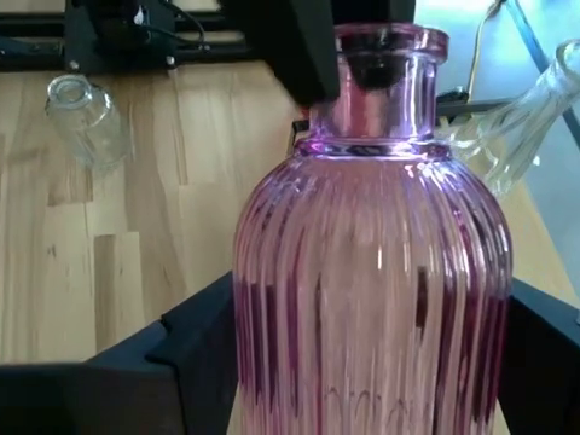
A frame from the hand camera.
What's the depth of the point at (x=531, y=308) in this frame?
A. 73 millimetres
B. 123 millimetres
A. 73 millimetres
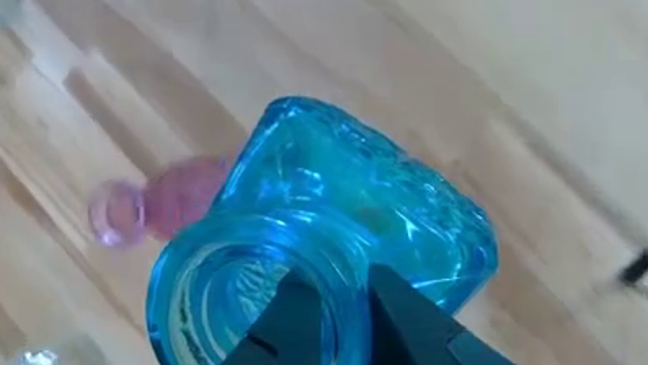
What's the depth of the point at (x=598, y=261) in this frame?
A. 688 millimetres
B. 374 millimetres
B. 374 millimetres
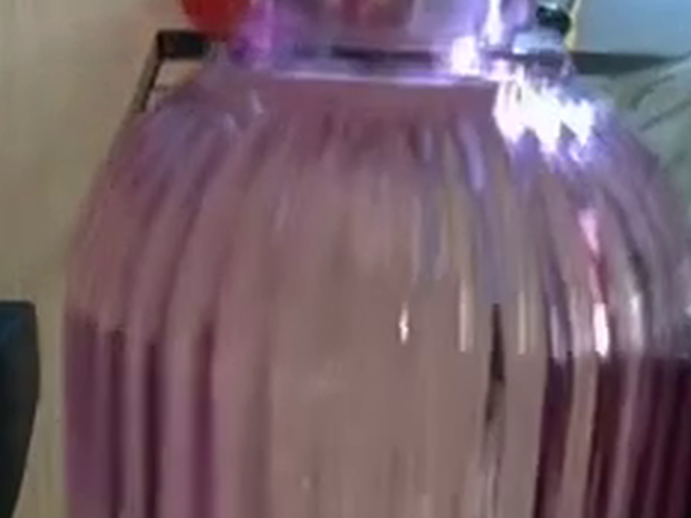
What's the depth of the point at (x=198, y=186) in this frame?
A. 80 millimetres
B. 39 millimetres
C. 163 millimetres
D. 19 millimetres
A. 80 millimetres
